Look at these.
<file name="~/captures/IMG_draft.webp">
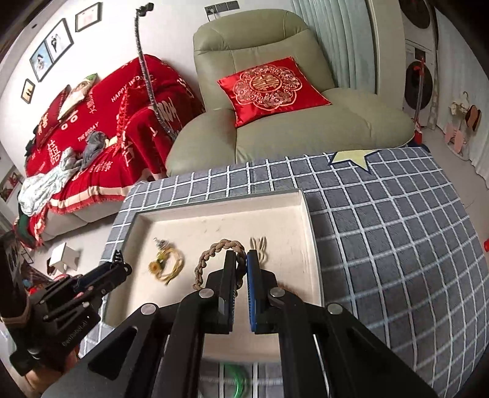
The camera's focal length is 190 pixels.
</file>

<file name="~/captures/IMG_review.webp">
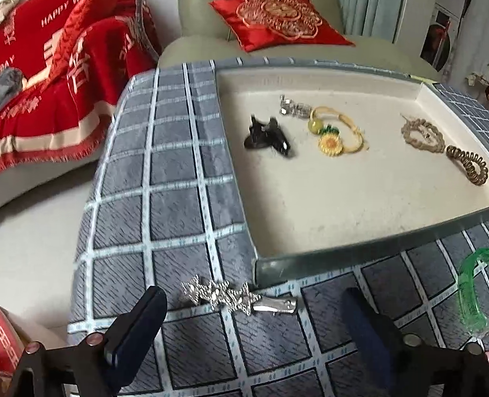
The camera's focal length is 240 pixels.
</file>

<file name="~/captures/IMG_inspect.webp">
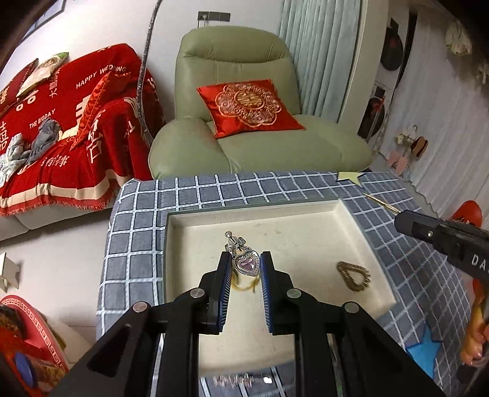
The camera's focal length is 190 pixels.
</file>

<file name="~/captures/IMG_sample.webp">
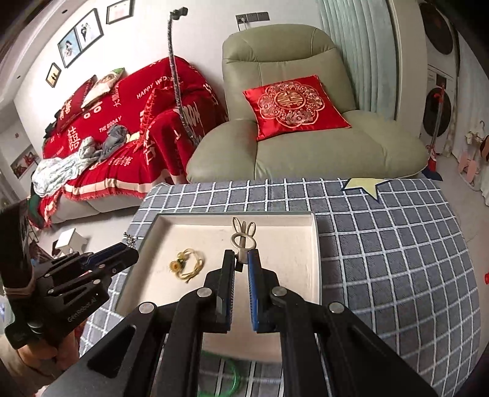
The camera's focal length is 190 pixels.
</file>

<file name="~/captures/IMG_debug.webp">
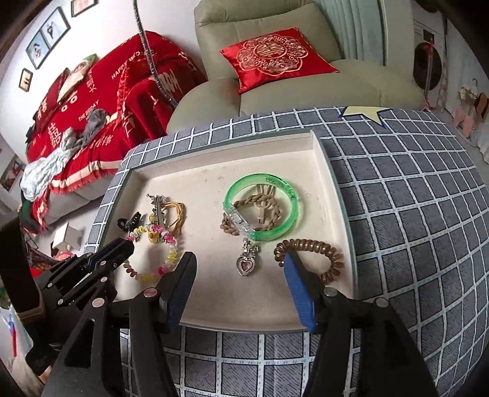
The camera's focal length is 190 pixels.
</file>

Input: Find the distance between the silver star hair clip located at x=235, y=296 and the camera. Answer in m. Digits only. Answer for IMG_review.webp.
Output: 0.120
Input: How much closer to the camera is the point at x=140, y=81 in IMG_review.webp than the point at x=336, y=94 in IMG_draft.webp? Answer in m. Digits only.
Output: 0.391
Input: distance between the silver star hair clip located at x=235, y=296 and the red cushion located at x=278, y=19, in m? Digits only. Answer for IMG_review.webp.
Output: 0.865
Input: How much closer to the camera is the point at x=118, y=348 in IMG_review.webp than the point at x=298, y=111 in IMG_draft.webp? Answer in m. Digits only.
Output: 0.573
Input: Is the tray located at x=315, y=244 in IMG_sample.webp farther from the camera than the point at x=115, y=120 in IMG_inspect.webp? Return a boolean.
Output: False
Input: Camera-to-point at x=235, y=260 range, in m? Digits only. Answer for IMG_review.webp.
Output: 0.133
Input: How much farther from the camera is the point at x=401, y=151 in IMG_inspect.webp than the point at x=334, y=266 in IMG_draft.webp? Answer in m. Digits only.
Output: 1.374
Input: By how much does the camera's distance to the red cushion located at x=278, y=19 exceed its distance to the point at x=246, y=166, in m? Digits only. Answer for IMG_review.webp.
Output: 0.490
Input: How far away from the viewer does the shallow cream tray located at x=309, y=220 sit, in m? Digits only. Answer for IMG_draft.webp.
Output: 0.217
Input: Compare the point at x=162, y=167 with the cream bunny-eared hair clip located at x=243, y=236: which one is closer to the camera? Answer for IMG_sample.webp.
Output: cream bunny-eared hair clip located at x=243, y=236
